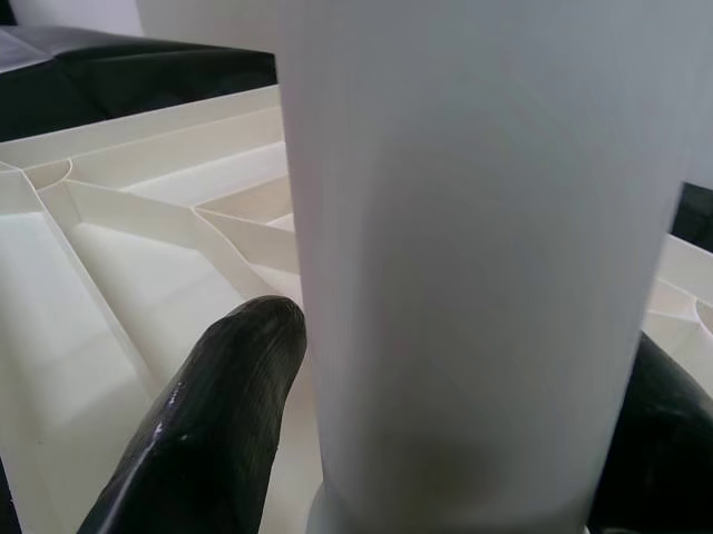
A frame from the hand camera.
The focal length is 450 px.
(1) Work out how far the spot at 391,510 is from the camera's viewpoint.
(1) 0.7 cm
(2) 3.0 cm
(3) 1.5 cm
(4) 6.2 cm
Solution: 4
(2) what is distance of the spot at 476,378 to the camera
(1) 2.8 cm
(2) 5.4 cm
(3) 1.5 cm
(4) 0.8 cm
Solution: 2
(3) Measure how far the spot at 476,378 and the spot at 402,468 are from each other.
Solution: 1.6 cm
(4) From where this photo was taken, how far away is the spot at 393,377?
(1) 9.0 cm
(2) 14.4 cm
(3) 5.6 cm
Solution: 3
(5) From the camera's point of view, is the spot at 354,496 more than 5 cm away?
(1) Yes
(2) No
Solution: 1
